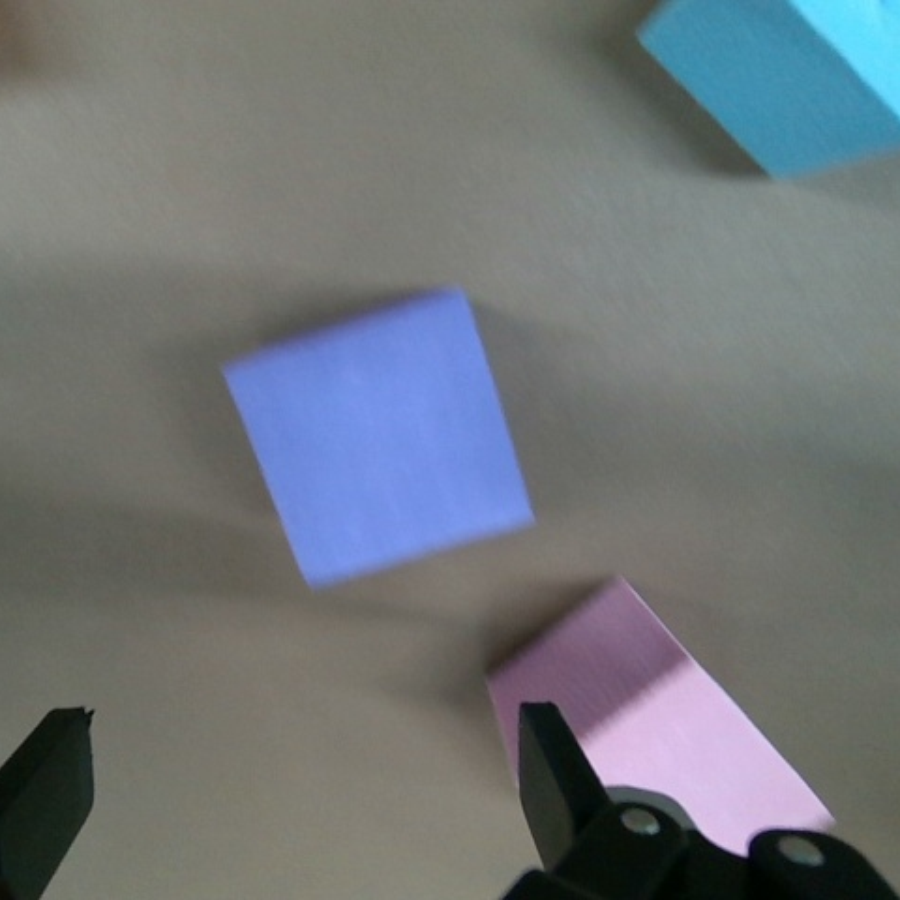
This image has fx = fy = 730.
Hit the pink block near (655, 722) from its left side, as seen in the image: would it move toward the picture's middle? no
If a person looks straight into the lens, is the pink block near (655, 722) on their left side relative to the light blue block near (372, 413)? yes
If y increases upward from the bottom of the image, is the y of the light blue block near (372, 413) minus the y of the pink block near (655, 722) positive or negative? positive
